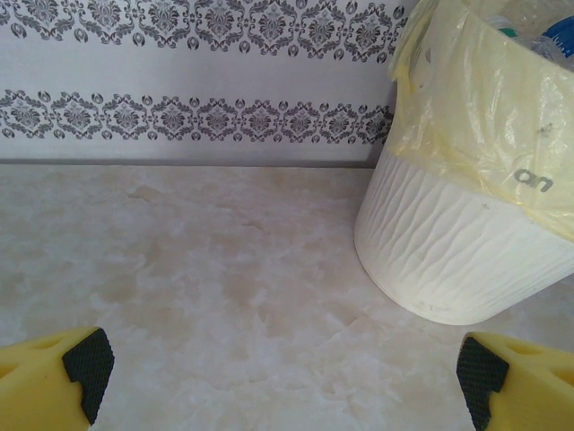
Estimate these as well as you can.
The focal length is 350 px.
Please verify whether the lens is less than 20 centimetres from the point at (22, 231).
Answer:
No.
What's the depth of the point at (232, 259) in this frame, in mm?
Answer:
About 435 millimetres.
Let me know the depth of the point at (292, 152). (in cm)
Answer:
About 55.6 centimetres.
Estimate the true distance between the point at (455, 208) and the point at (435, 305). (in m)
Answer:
About 0.148 metres.
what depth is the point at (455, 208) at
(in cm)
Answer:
About 29.6 centimetres.
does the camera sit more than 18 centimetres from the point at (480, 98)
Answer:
Yes.
